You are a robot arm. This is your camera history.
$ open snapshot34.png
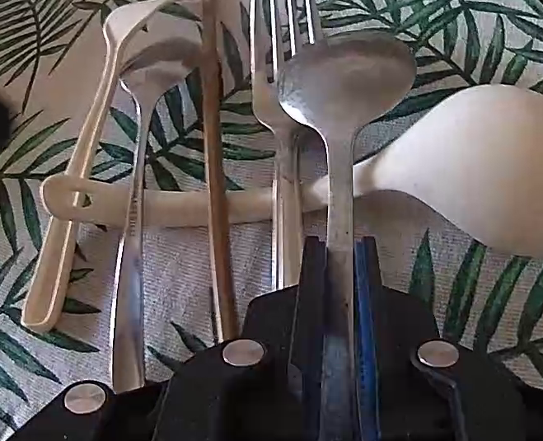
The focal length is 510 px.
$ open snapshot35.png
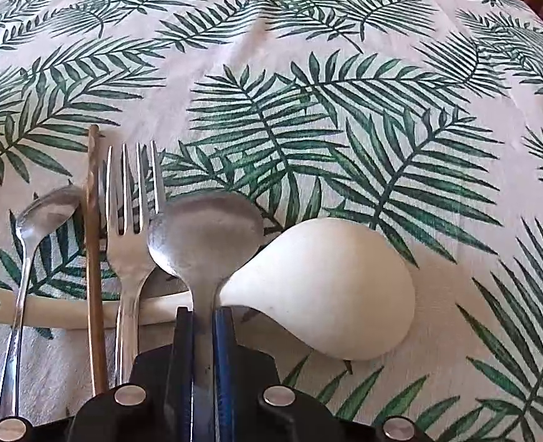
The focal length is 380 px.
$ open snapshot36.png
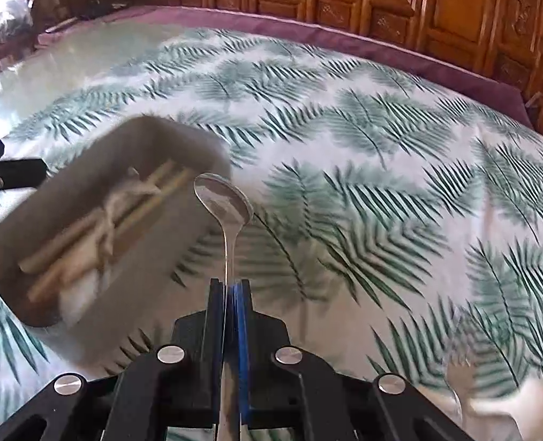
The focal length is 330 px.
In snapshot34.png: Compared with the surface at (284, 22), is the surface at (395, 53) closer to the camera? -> Yes
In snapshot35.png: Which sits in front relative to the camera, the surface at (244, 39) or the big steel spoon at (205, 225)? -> The big steel spoon at (205, 225)
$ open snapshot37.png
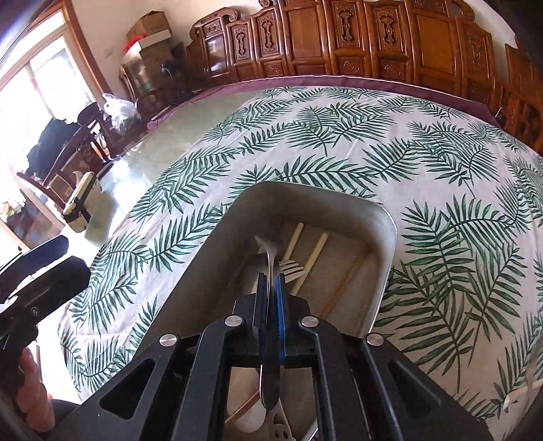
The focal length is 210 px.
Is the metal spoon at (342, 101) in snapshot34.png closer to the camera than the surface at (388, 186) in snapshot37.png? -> Yes
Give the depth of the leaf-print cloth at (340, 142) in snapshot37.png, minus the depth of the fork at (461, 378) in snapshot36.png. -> 0.077 m
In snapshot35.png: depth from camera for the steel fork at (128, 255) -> 0.143 m
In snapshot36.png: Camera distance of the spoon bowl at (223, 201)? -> 0.158 m
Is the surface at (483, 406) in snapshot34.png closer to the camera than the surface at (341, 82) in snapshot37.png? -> Yes
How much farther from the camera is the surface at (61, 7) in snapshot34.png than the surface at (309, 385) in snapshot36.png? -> 0.159 m
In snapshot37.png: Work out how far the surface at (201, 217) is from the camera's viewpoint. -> 0.245 m
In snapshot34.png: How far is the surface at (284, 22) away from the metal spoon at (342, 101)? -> 0.062 m
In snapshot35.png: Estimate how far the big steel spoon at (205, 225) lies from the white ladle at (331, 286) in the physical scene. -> 0.054 m
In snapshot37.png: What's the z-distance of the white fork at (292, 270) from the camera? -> 0.172 m
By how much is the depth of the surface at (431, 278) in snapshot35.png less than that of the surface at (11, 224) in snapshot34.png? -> 0.030 m
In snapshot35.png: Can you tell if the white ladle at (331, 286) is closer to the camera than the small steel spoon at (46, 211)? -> Yes
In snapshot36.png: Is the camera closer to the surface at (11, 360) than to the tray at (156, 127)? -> Yes
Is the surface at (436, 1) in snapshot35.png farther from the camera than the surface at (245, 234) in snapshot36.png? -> Yes
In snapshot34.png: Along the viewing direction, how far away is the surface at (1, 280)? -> 0.164 m
